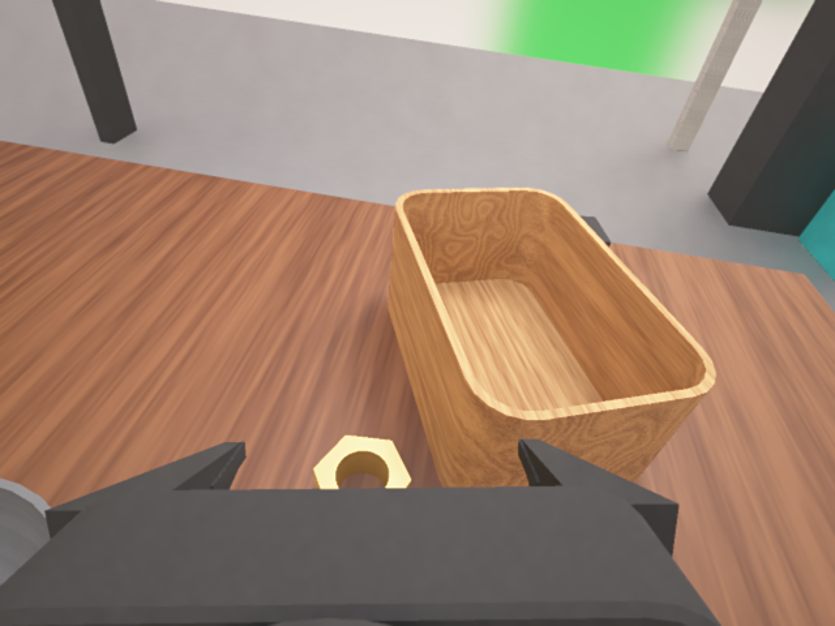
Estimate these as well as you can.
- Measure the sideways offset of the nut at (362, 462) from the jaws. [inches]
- 0.6 inches to the left
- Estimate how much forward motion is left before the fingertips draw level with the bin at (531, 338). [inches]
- 7.2 inches
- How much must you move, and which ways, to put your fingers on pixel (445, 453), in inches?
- 0.9 inches to the right / 1.8 inches down / 3.1 inches forward
